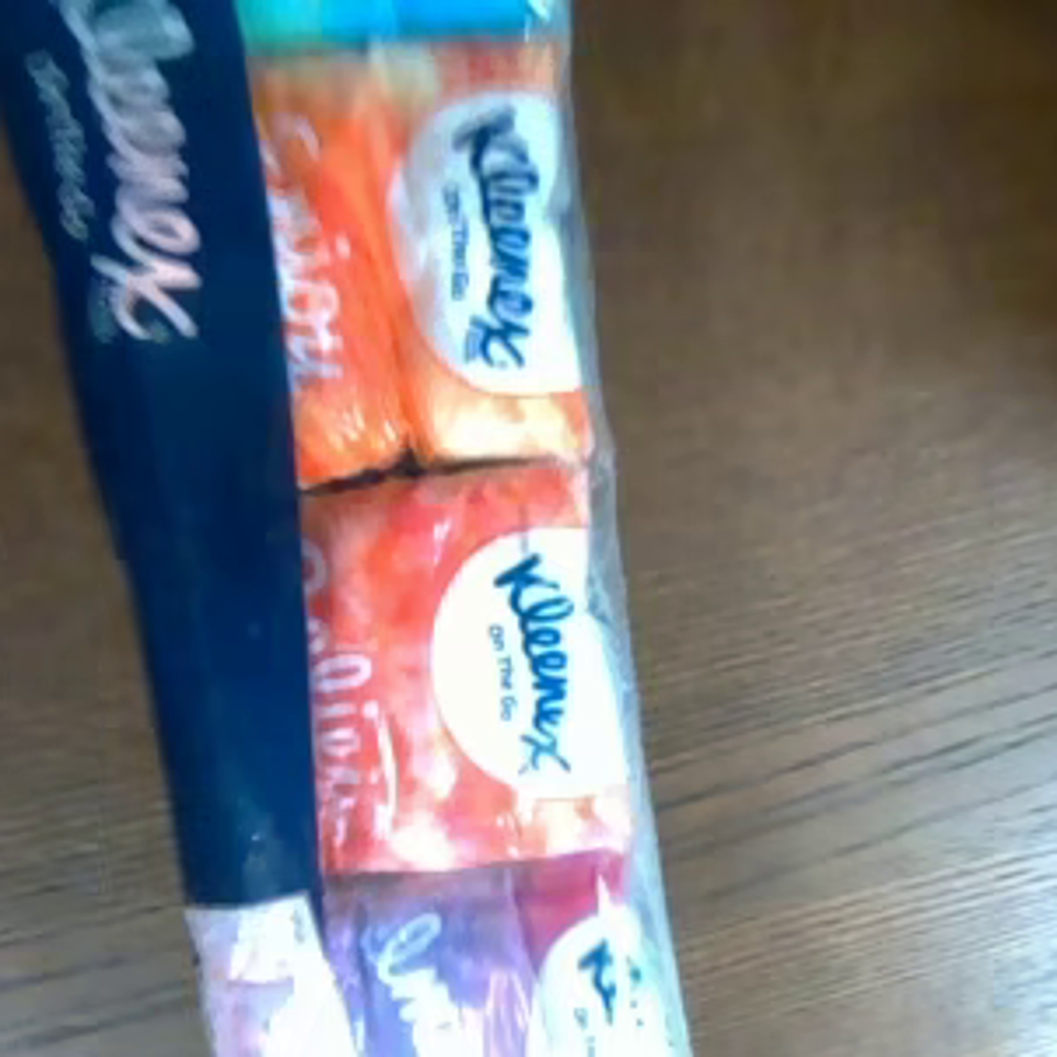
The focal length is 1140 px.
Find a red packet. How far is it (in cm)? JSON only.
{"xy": [460, 642], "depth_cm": 15.1}
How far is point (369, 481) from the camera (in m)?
0.15
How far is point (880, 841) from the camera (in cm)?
23.6
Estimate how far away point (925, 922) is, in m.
0.24
